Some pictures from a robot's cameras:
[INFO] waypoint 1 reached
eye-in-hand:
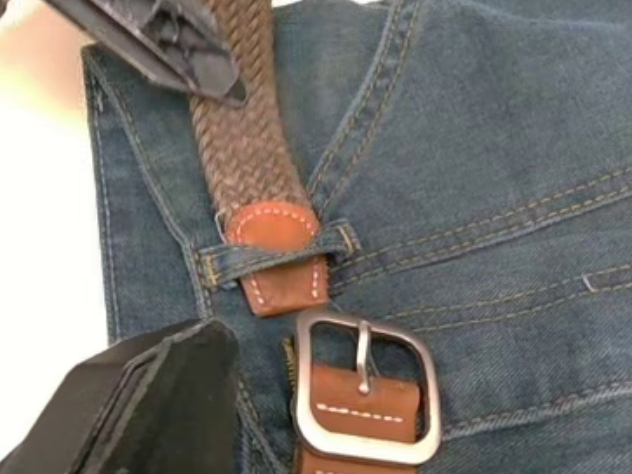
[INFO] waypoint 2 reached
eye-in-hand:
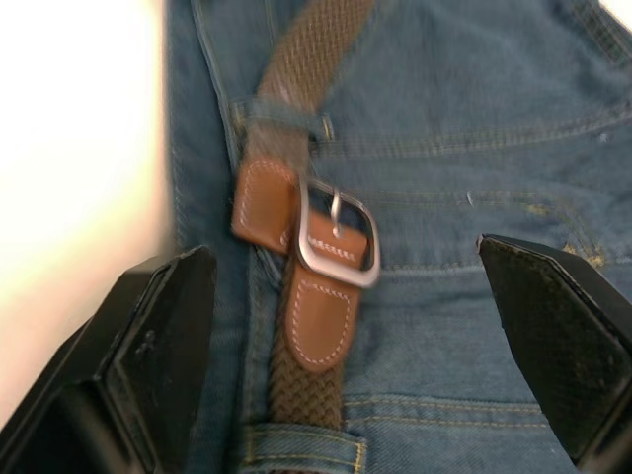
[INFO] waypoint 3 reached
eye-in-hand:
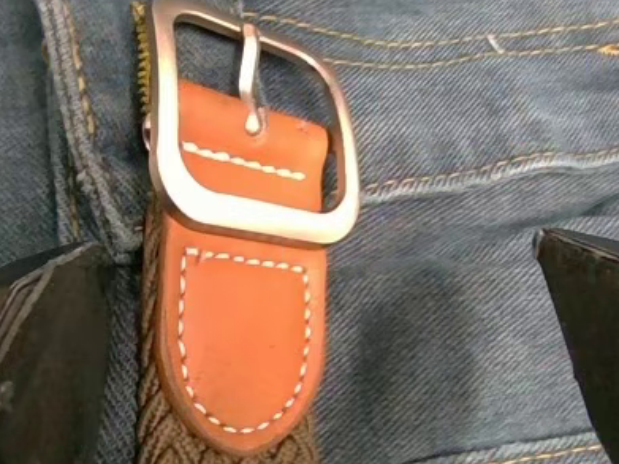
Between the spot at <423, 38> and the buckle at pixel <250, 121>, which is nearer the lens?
the buckle at pixel <250, 121>
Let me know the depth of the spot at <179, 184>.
about 9.1 centimeters
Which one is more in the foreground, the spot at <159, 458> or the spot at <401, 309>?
the spot at <159, 458>
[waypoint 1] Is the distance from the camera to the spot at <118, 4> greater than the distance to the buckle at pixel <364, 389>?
yes
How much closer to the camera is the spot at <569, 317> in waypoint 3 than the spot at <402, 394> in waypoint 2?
5.8 centimeters
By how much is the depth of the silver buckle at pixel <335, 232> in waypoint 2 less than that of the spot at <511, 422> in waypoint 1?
3.0 centimeters
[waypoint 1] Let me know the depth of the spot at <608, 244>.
about 21.4 centimeters
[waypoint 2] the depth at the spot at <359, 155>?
about 19.5 centimeters
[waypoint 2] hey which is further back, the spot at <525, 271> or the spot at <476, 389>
the spot at <476, 389>
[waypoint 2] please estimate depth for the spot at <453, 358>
about 16.6 centimeters
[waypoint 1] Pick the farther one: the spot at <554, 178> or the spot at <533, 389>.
the spot at <554, 178>
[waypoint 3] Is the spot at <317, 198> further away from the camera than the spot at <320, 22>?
no
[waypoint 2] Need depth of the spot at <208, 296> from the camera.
about 9.3 centimeters
